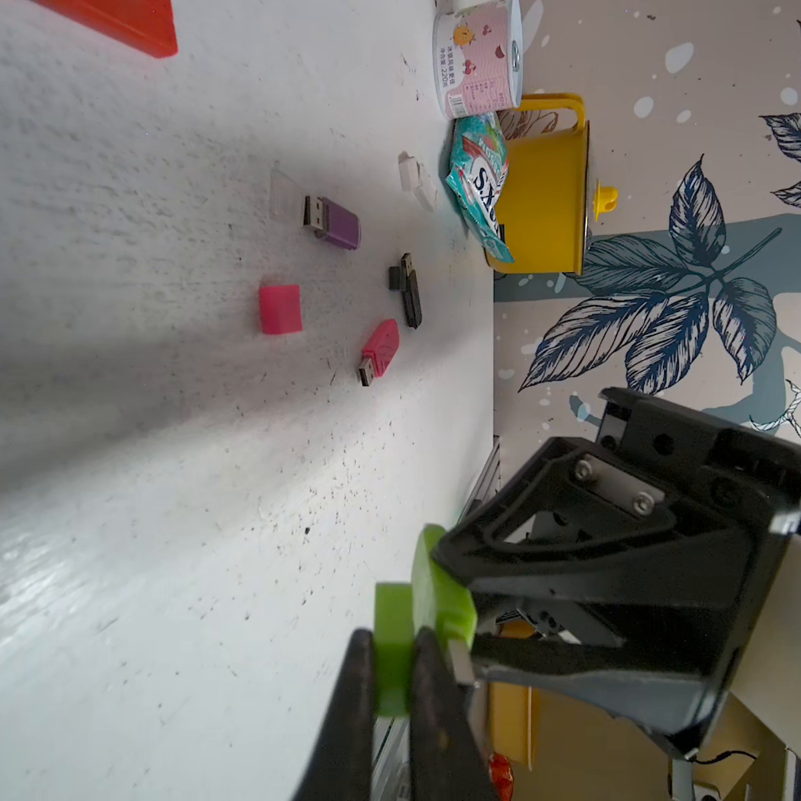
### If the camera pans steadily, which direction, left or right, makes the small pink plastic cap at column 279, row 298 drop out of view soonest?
right

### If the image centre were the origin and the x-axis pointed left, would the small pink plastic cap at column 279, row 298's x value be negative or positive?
positive

